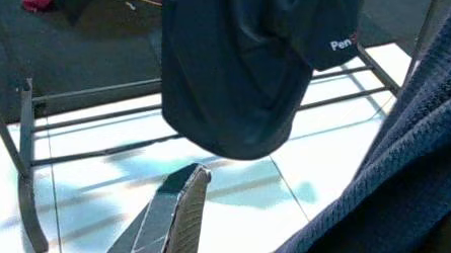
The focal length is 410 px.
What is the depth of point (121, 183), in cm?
98.7
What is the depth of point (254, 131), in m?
0.816
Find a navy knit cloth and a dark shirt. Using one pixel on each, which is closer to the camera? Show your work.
Navy knit cloth: pixel (437, 144), depth ≈ 7.0 cm
Dark shirt: pixel (246, 11), depth ≈ 66.7 cm
Comparison: 7.0 < 66.7
Closer to the camera: navy knit cloth
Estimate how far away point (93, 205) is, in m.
0.939
